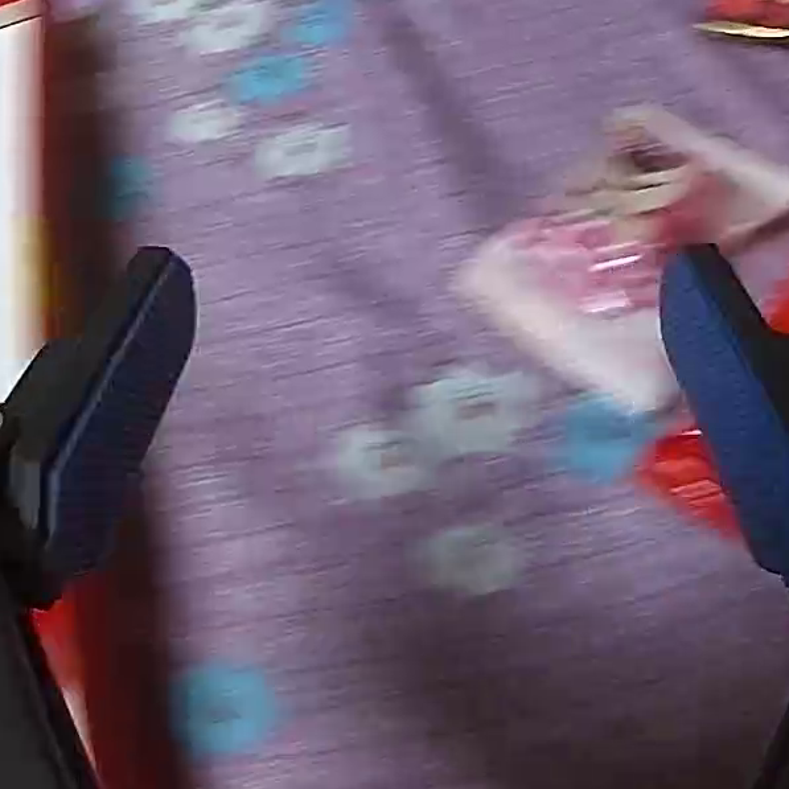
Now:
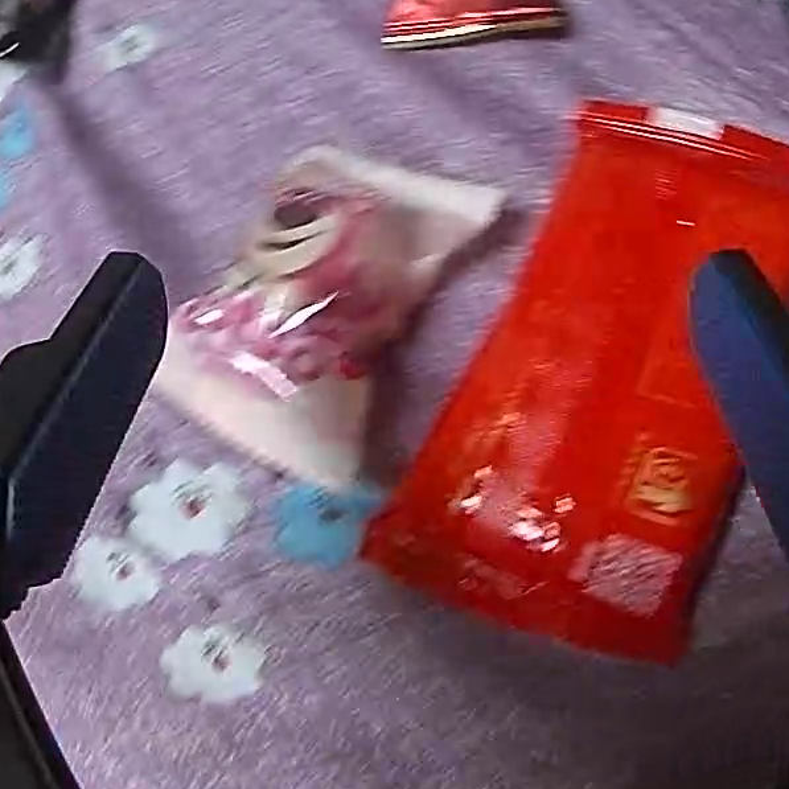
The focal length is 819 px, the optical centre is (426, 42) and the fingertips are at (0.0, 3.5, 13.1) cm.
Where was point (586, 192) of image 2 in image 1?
out of view
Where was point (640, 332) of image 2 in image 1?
out of view
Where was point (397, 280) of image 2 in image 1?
[715, 239]
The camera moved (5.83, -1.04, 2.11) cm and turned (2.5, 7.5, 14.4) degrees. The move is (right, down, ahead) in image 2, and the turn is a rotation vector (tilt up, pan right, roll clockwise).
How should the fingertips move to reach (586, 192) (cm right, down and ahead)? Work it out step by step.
Same point in image 1: out of view, so can't triangulate
Estimated depth ~ 16.8 cm
Right of the camera ~ 3.4 cm
Down from the camera ~ 3.2 cm
From the fingertips = (right, down, depth) - fingertips = (3.4, 3.2, 16.8) - (0.0, 3.5, 13.1) = (3.4, -0.3, 3.7) cm
Between the fingers? no
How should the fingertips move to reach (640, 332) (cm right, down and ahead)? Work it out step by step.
Same point in image 1: out of view, so can't triangulate
Estimated depth ~ 14.1 cm
Right of the camera ~ 4.0 cm
Down from the camera ~ 5.4 cm
From the fingertips = (right, down, depth) - fingertips = (4.0, 5.4, 14.1) - (0.0, 3.5, 13.1) = (4.0, 1.9, 1.0) cm
Between the fingers? no
